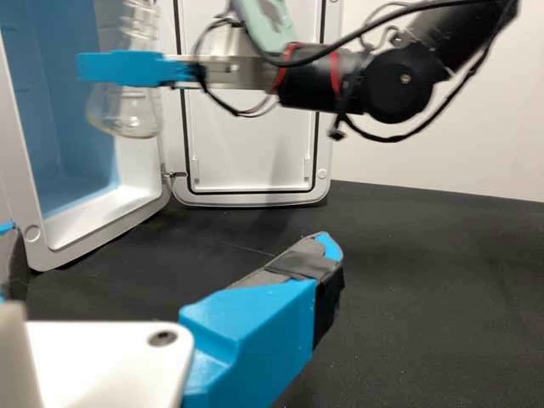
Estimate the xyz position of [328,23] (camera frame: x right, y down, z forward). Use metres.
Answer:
(0.086, -0.268, 0.564)

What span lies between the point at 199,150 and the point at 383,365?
1.427ft

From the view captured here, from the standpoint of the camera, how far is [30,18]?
0.606 metres

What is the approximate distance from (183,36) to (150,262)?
1.090 ft

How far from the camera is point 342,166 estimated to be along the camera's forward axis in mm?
811

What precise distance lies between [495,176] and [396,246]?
1.127 ft

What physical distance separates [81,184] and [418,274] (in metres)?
0.558

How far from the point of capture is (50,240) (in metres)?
0.468

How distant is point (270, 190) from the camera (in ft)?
2.134

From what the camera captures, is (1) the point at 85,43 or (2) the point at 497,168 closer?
(1) the point at 85,43

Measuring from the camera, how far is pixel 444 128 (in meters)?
0.730

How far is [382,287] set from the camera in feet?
1.419

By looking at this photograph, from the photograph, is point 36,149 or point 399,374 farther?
point 36,149

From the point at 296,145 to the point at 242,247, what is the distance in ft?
0.706

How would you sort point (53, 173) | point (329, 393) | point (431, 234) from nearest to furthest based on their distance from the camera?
point (329, 393) → point (431, 234) → point (53, 173)

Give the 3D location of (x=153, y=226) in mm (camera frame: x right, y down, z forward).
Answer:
(-178, 32, 580)

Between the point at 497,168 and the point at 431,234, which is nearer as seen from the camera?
the point at 431,234

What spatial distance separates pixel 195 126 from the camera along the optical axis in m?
0.614

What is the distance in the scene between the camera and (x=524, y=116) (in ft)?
2.253

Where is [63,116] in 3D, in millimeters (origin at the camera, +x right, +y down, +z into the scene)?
(-354, -153, 659)

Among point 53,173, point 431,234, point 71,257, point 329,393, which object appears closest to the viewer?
point 329,393

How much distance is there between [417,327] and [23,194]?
0.426m

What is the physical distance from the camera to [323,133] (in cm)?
62.9
